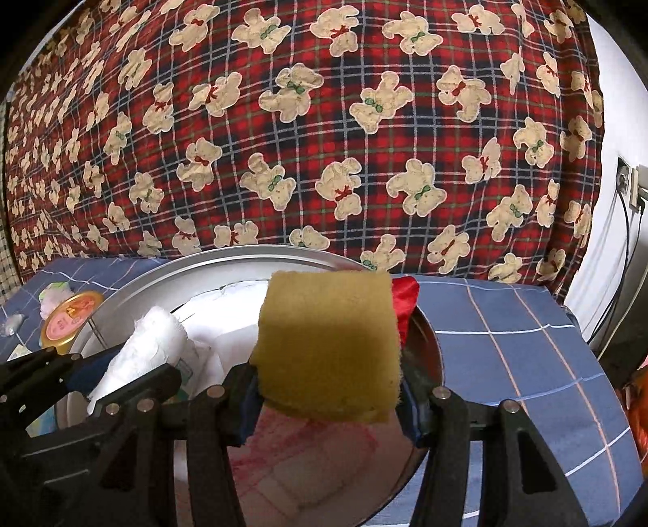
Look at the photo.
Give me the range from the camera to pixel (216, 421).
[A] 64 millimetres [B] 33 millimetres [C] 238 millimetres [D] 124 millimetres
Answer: A
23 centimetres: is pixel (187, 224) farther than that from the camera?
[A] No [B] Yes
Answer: B
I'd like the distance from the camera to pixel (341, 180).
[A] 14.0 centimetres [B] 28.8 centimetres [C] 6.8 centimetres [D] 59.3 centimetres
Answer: B
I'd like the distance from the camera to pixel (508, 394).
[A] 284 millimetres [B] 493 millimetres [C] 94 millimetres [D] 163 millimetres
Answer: D
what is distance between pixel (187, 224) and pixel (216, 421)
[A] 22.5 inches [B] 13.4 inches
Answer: B
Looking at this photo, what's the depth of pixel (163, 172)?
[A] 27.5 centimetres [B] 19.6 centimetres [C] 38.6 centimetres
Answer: A
